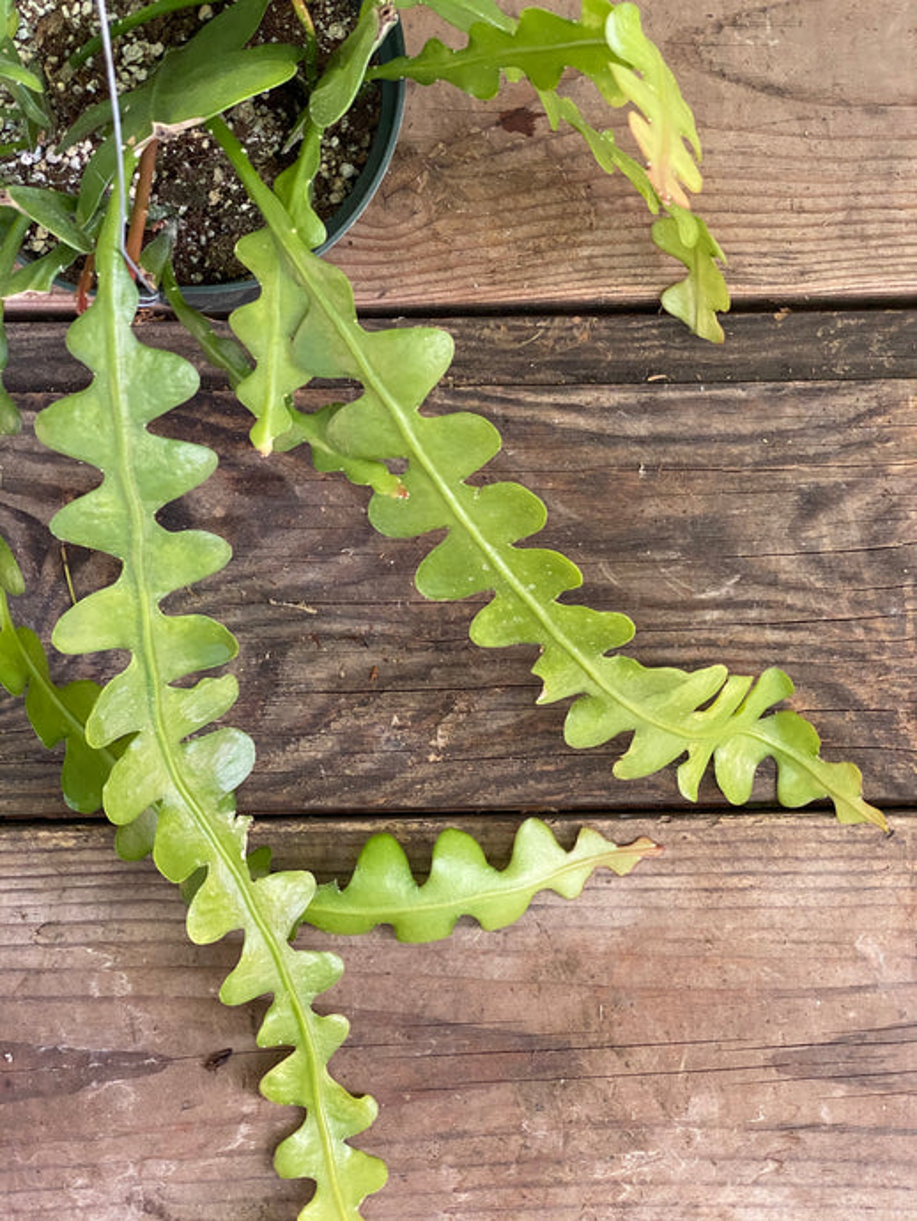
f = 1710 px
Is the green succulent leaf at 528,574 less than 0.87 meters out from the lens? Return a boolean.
true
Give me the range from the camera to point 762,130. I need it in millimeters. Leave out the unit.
543
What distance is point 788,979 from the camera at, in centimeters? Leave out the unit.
55.2
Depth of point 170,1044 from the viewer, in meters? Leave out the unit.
0.546
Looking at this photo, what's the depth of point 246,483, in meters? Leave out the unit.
0.540
